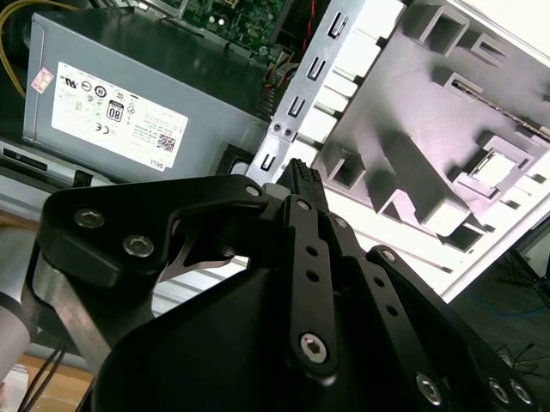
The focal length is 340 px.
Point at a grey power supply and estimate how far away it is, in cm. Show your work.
Position in the image: (130, 103)
Opposite edges: (27, 86), (255, 105)
Apparent span = sqrt((255 - 27)^2 + (105 - 86)^2) = 229 px
Real span: about 13.5 cm
Distance = focal length * real span / apparent span = 340 * 13.5 / 229 = 20.0 cm
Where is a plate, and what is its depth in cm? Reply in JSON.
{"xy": [412, 95], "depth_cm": 34.2}
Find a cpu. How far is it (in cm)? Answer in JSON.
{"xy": [495, 172], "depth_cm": 36.8}
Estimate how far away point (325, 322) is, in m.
0.071
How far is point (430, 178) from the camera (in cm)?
27.7
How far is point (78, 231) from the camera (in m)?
0.073
